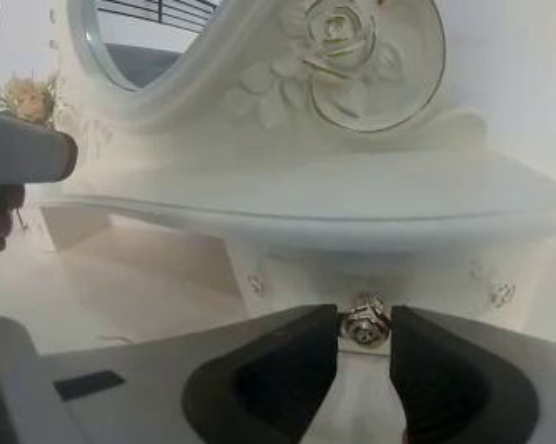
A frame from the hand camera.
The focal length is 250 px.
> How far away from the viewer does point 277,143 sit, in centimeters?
23.2 centimeters.
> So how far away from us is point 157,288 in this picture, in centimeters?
25.7 centimeters.
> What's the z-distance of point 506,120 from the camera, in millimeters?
145 millimeters.
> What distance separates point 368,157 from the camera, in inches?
7.1 inches.
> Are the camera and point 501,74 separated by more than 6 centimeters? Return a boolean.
True
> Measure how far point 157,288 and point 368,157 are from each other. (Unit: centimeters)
23.5 centimeters.
